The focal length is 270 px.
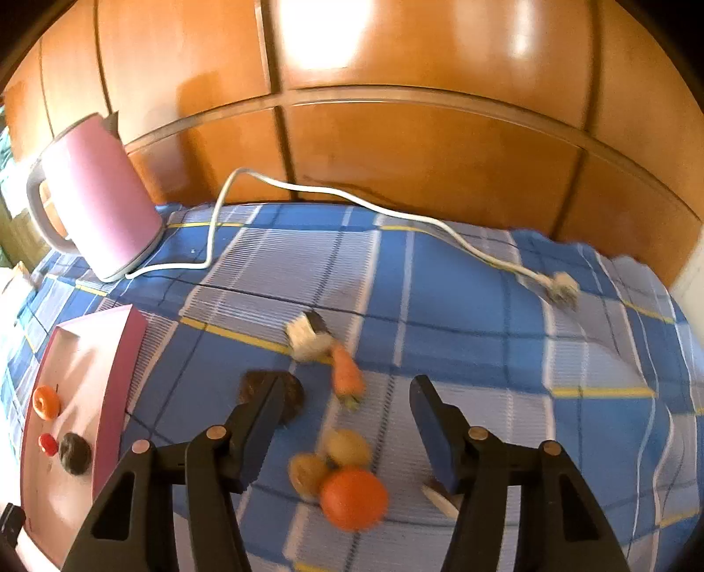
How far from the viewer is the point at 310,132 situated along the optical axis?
0.288 metres

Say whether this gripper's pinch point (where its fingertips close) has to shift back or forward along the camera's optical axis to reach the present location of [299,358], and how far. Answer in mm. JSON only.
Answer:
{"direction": "forward", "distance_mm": 70}

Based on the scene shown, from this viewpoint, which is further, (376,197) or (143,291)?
(376,197)

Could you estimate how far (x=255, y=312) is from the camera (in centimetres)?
23.7

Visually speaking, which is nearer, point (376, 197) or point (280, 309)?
point (280, 309)

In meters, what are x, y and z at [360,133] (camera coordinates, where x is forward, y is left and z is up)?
(0.277, -0.017, 0.208)

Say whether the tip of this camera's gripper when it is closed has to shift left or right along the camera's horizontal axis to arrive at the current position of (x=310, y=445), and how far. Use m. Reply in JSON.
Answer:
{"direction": "left", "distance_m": 0.025}

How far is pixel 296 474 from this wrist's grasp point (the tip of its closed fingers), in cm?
6.9

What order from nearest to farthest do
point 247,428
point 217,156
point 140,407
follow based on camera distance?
point 247,428
point 140,407
point 217,156

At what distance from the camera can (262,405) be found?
0.290 feet

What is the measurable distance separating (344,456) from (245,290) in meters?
0.183

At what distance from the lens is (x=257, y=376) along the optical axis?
176 millimetres

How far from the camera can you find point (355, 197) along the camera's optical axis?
0.295m

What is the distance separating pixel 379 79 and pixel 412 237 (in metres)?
0.188

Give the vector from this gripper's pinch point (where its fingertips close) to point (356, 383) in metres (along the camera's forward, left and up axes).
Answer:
(0.048, -0.006, -0.014)

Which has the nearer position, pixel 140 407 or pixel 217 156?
pixel 140 407

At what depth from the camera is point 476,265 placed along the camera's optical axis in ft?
0.750

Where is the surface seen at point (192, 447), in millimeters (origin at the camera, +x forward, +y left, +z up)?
(63, 45, -41)

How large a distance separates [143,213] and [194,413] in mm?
294

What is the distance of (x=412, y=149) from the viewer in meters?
0.277

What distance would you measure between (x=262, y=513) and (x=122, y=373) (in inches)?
6.70

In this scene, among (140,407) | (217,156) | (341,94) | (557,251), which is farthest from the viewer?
(217,156)

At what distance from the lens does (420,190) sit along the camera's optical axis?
1.033 feet

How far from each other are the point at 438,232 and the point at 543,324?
148mm

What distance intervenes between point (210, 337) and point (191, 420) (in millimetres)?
78

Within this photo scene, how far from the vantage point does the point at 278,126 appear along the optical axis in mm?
290

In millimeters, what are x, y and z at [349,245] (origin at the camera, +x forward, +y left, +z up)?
(282, -4, 66)
